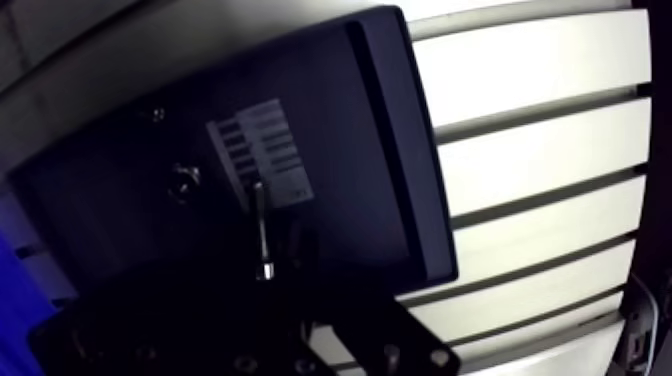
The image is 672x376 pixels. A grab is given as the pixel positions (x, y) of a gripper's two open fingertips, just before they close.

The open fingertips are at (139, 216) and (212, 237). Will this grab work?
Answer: No

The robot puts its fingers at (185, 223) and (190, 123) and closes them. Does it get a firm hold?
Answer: Yes

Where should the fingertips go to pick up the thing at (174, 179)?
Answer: [[157, 151], [220, 205]]

